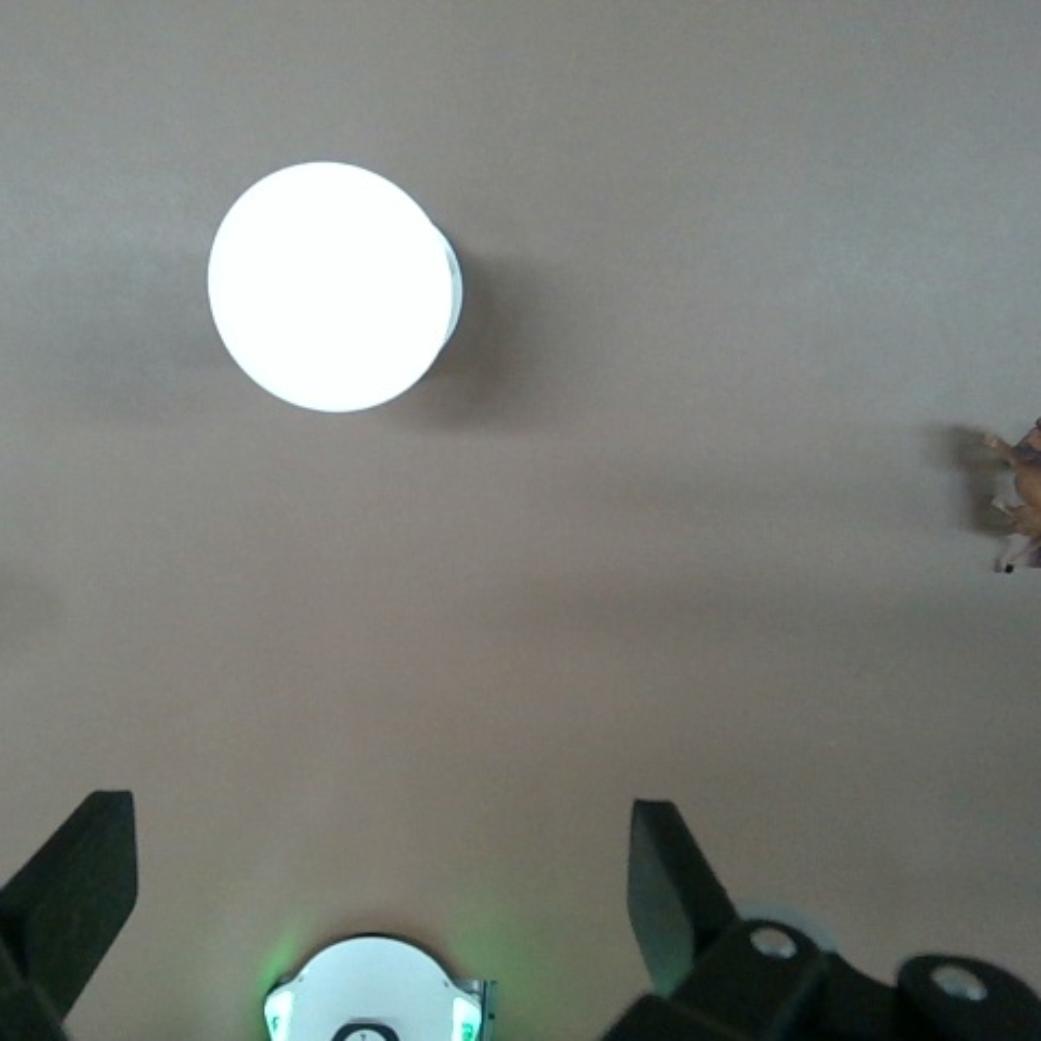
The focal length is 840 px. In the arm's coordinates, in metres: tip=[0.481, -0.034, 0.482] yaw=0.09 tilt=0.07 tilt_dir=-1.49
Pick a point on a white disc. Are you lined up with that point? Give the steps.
White disc: at (332, 285)
Going straight down, the gripper lands at: (423, 509)
Gap right in the picture ~ -0.035 m
Gap up in the picture ~ 0.139 m
Picture right, in the arm's axes = (cos(yaw), sin(yaw)) = (cos(0.09), sin(0.09)) = (0.996, 0.090)
Picture up, in the arm's axes = (-sin(yaw), cos(yaw)) = (-0.090, 0.996)
Move = gap right * picture right + gap up * picture up = -0.035 * (0.996, 0.090) + 0.139 * (-0.090, 0.996) = (-0.047, 0.135) m
Target = tip + move = (0.481, -0.034) + (-0.047, 0.135) = (0.434, 0.101) m
Length of the move = sqrt((-0.047)**2 + 0.135**2) = 0.143 m
Lined up (within 0.02 m)? 0.143 >= 0.02, so no
